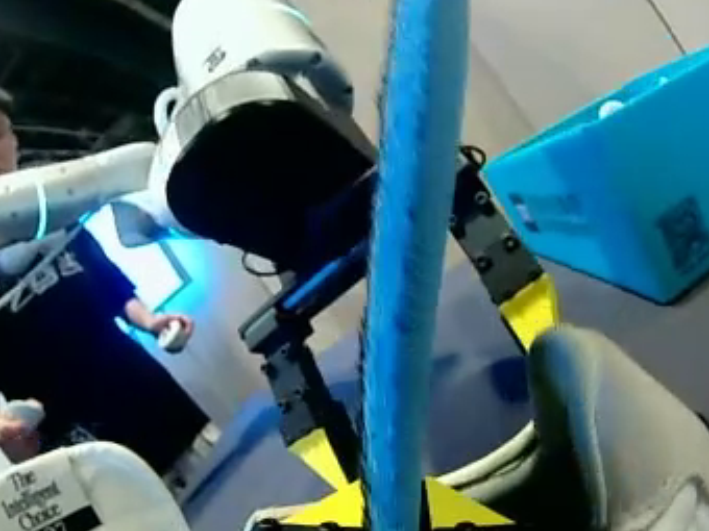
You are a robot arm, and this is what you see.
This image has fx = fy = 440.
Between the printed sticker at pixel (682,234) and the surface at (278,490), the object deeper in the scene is the surface at (278,490).
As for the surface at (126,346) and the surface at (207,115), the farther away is the surface at (126,346).
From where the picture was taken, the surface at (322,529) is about 0.079 metres away.
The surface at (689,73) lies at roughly 0.228 metres from the camera.
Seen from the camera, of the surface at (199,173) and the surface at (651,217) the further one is the surface at (651,217).
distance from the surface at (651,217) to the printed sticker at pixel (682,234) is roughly 0.031 metres
